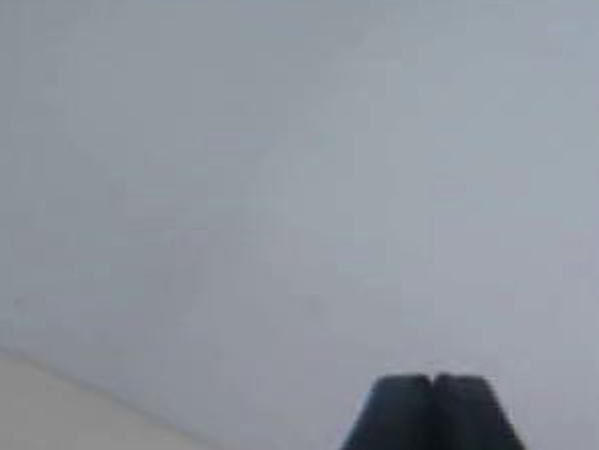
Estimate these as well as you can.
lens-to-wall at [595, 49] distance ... 65.4 cm
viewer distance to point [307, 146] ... 66.9 cm
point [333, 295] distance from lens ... 70.0 cm
